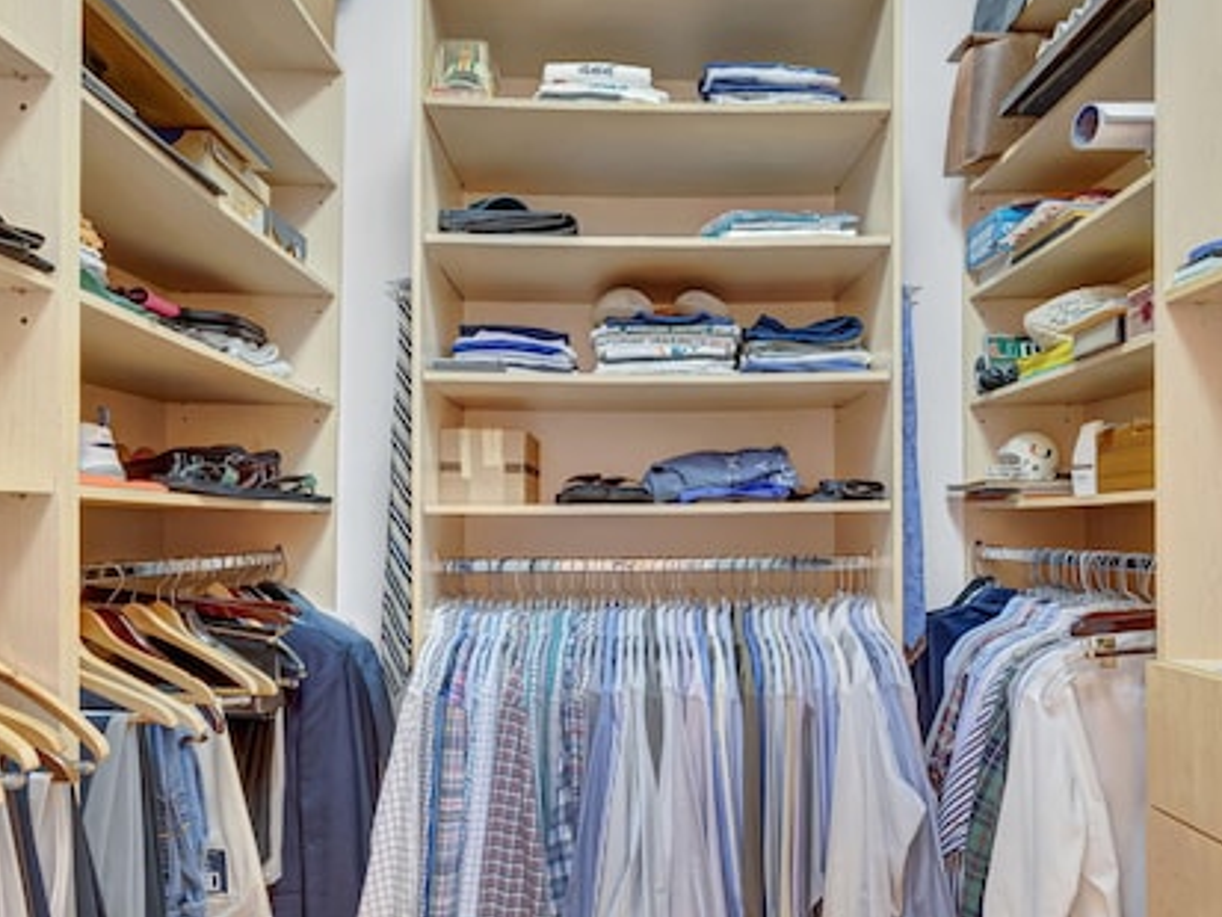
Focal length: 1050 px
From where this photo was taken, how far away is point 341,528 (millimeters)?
Estimated at 2115 mm.
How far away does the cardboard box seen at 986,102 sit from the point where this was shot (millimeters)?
Roughly 1864 mm from the viewpoint.
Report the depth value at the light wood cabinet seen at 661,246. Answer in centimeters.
Roughly 180.8 cm from the viewpoint.
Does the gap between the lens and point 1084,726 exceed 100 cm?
yes
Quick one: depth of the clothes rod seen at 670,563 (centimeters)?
Approximately 185.2 cm.
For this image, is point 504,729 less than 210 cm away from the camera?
yes
